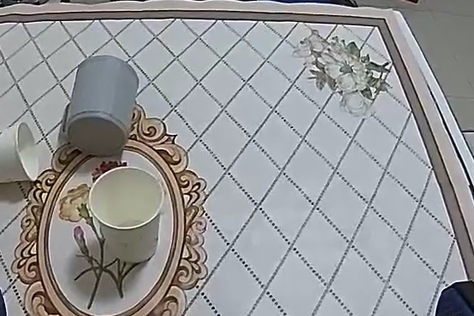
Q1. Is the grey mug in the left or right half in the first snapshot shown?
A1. left

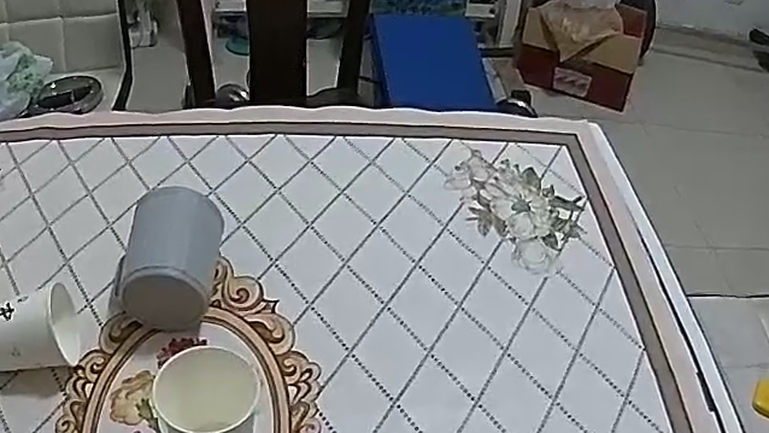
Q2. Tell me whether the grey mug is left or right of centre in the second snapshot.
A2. left

